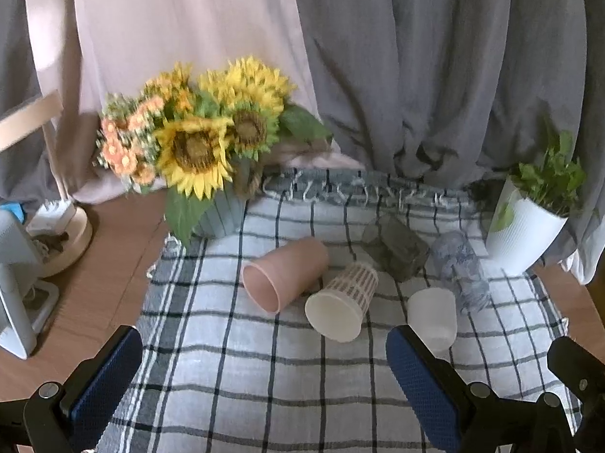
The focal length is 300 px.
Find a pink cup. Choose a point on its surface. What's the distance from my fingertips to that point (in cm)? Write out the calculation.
Where the fingertips would meet: at (263, 320), depth ≈ 13.1 cm
Pink cup: at (276, 278), depth ≈ 34.5 cm
Ahead = object depth - fingertip depth = 34.5 - 13.1 = 21.4 cm
Right of the fingertips ≈ 1.5 cm
Down from the fingertips ≈ 0.6 cm
Total distance = √(ahead² + right² + down²) = √(21.4² + 1.5² + 0.6²) = 21.5 cm
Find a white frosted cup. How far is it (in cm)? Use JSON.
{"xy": [432, 319], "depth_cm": 30.3}
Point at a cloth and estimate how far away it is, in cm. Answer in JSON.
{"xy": [249, 426], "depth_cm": 27.6}
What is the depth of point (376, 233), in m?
0.467
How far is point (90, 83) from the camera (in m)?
0.473
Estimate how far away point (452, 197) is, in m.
0.522
